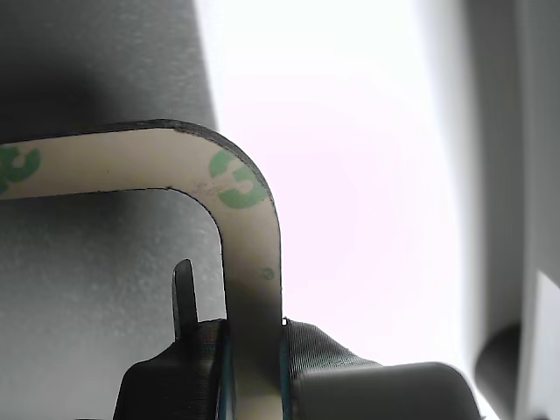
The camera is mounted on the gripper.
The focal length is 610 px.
estimated depth of point 164,225 (m) ... 0.185
point 405,76 camera depth (m) ... 0.178
distance from point 486,348 to point 471,257 (m) ... 0.043
line length point 367,49 to point 365,229 (m) ... 0.060
nearer item, point 471,257 vs point 367,49 ... point 367,49
point 438,292 distance from lens (m) ... 0.213
camera-to-point 365,229 distance (m) ... 0.198
